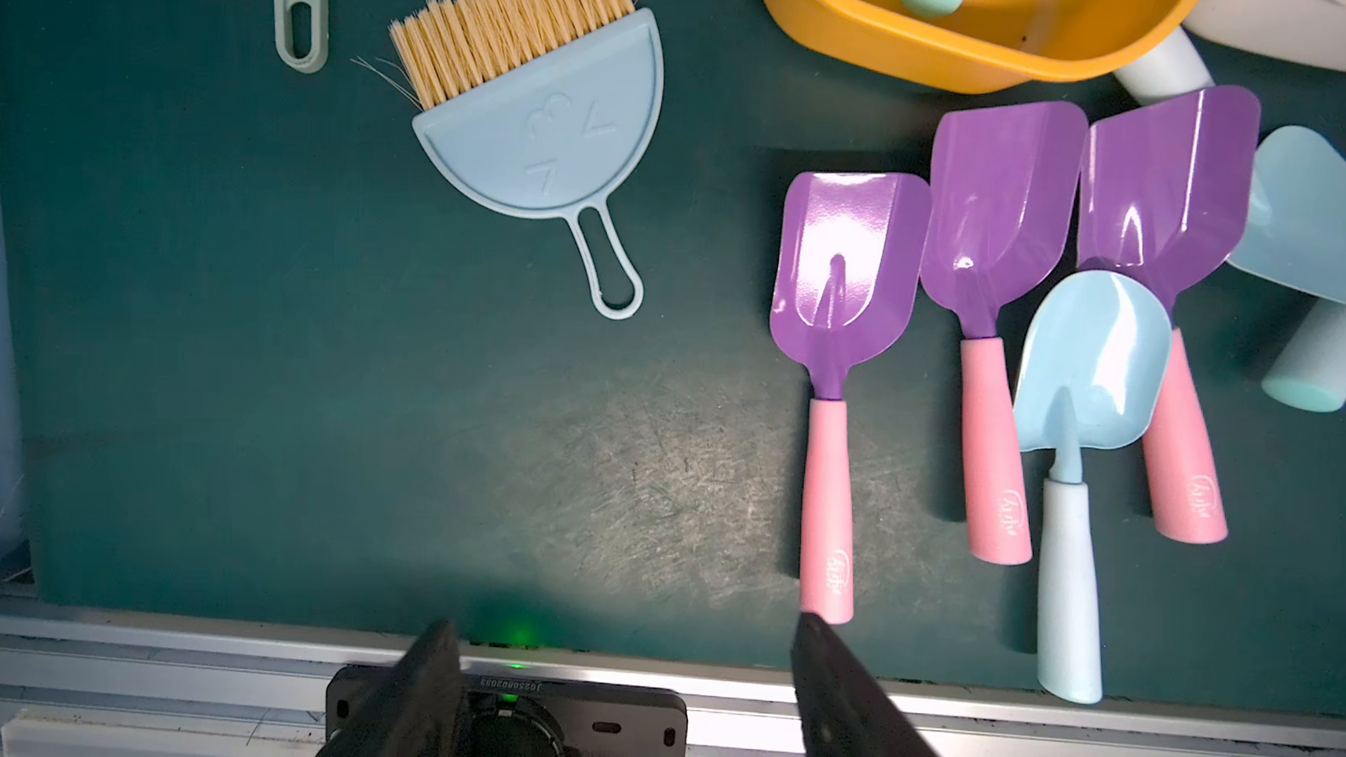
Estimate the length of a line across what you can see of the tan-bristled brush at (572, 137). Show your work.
Actual size: about 10.4 cm
Edges: (460, 190), (661, 96)
Size in pixels = sqrt((661 - 460)^2 + (190 - 96)^2) = 222 px
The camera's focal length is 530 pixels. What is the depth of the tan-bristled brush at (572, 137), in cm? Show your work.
Distance = focal length * actual size / size in pixels = 530 * 10.4 / 222 = 24.8 cm
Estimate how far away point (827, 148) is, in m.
0.255
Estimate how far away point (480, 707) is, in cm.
28.3
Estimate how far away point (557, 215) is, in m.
0.259
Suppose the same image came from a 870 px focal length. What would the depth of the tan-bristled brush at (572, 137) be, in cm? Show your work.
Distance = focal length * actual size / size in pixels = 870 * 10.4 / 222 = 40.8 cm
